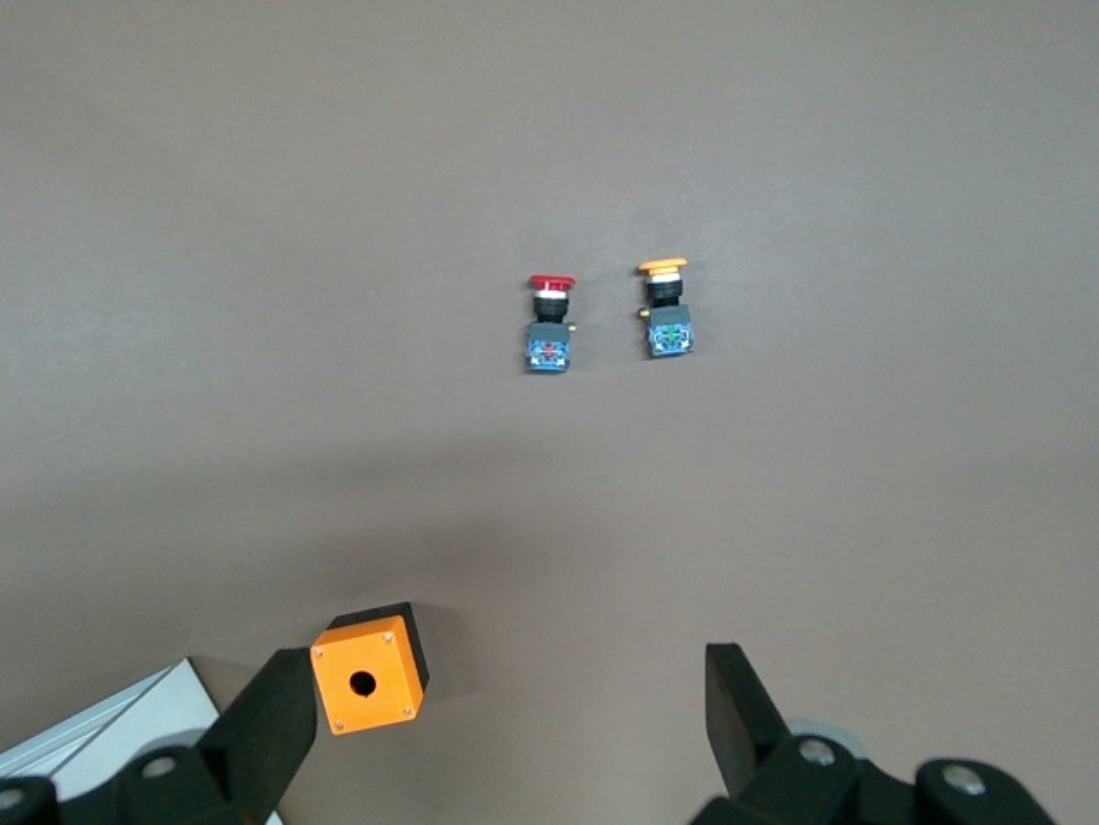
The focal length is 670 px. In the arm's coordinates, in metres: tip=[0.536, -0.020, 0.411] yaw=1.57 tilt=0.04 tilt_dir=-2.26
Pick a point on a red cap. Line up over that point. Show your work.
Red cap: at (546, 282)
Going straight down, the gripper lands at: (551, 441)
Gap right in the image ~ -0.002 m
Gap up in the image ~ 0.132 m
Image right, in the arm's axes = (cos(yaw), sin(yaw)) = (cos(1.57), sin(1.57)) = (0.001, 1.000)
Image up, in the arm's axes = (-sin(yaw), cos(yaw)) = (-1.000, 0.001)
Move = gap right * image right + gap up * image up = -0.002 * (0.001, 1.000) + 0.132 * (-1.000, 0.001) = (-0.132, -0.002) m
Goal = tip + move = (0.536, -0.020) + (-0.132, -0.002) = (0.404, -0.022) m
Length of the move = sqrt((-0.132)**2 + (-0.002)**2) = 0.132 m
Lined up to begin with (within 0.02 m)? 0.132 >= 0.02, so no
